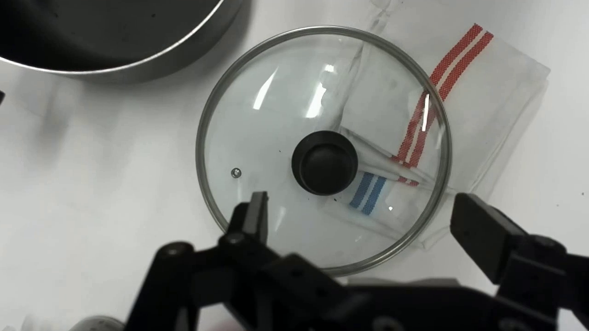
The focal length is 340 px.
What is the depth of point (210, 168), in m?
0.353
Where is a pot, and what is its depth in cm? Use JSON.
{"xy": [99, 40], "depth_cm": 32.9}
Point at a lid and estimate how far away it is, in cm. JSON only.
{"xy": [283, 146], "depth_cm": 35.5}
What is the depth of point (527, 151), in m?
0.384
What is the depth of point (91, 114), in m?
0.338
